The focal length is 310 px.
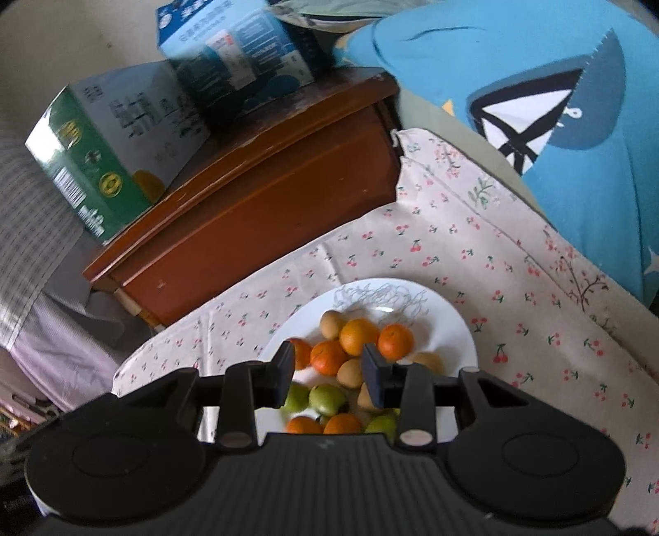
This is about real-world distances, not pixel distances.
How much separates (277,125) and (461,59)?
199 mm

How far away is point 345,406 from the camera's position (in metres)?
0.22

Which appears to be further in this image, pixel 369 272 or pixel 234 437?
pixel 369 272

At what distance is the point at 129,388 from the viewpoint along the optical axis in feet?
1.28

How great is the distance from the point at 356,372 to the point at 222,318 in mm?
227

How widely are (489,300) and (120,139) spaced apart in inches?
16.84

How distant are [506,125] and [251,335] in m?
0.32

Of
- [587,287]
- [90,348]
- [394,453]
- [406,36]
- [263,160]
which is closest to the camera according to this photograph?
[394,453]

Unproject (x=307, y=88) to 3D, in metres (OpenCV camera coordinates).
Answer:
(-0.027, -0.280, 0.392)

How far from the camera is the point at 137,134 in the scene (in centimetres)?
30.9

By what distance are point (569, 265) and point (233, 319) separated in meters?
0.36

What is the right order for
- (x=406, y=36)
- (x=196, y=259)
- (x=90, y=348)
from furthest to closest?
(x=90, y=348) → (x=196, y=259) → (x=406, y=36)

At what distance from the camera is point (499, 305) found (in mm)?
233

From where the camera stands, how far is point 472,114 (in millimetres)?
178

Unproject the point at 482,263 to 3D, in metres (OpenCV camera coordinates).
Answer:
(0.146, -0.013, 0.260)

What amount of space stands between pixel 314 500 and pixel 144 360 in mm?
480

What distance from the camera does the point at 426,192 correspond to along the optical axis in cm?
32.5

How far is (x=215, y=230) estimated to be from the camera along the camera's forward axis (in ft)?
1.20

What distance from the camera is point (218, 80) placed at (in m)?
0.44

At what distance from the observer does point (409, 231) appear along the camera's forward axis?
34.2 centimetres

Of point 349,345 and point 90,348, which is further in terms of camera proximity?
point 90,348

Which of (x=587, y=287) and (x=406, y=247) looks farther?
(x=406, y=247)

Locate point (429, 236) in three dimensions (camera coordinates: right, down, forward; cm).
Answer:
(11.4, -4.6, 32.3)
